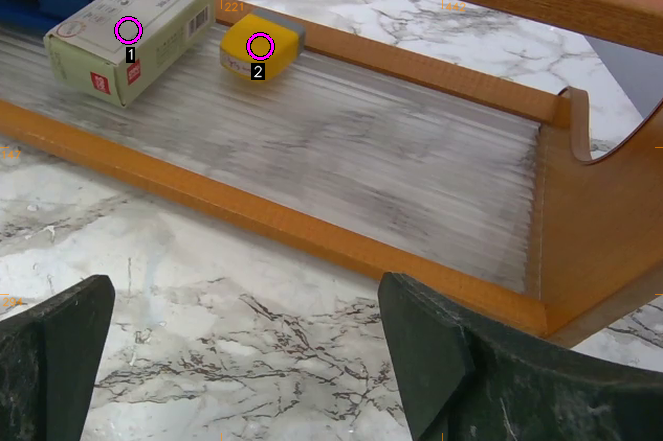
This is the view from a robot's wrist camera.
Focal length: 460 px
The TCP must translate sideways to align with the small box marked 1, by 0.075 meters left.
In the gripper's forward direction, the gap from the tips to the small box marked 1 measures 0.184 meters.
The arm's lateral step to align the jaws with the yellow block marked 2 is 0.005 meters right.
